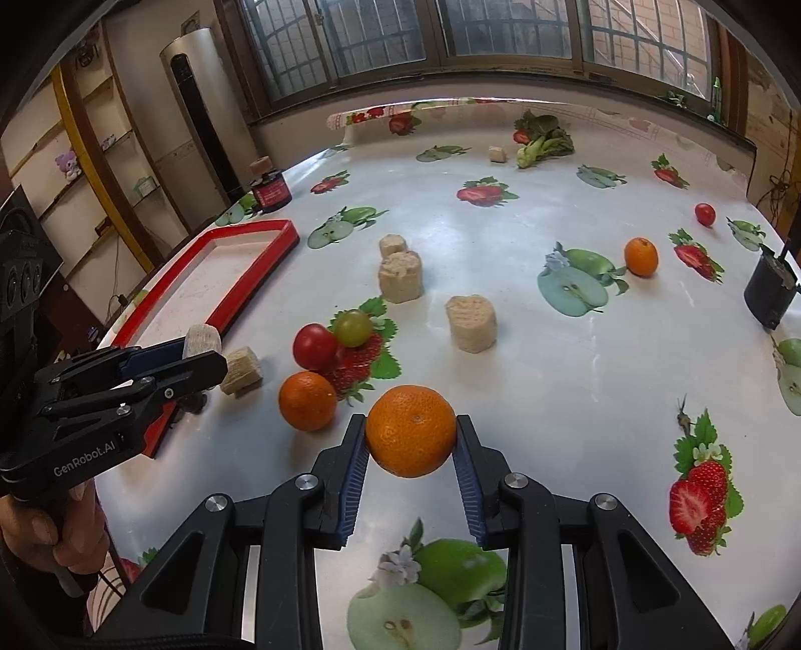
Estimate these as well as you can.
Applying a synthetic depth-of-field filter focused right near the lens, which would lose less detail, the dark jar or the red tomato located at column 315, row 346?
The red tomato

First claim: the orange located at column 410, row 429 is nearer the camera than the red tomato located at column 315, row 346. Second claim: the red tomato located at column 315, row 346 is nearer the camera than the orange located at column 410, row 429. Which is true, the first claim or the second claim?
The first claim

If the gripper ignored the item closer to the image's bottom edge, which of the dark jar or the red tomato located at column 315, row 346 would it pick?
The dark jar

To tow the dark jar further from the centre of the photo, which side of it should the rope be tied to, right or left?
Left

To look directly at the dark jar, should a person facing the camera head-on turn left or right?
Right

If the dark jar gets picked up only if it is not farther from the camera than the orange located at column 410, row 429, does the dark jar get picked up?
No

